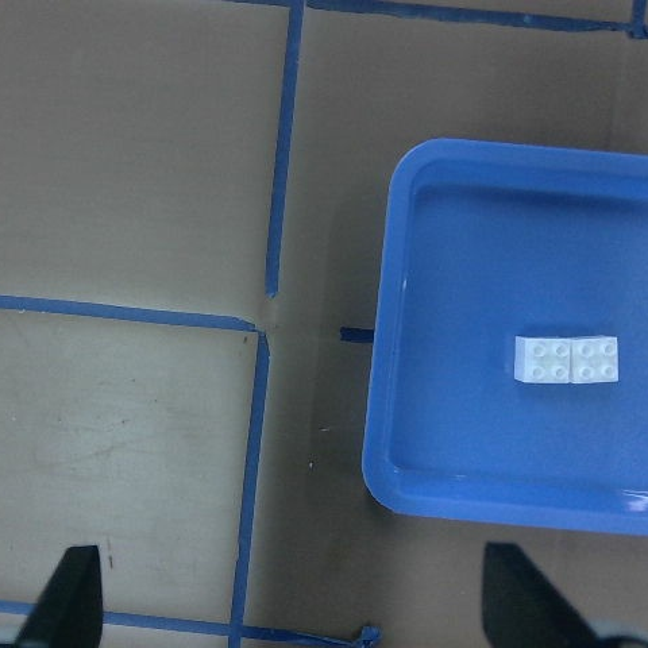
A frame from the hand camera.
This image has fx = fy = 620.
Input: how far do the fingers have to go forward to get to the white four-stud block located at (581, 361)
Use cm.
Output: The white four-stud block located at (581, 361) is 28.7cm ahead.
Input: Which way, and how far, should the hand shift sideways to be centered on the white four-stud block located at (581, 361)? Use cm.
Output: That's 22.7cm to the right.
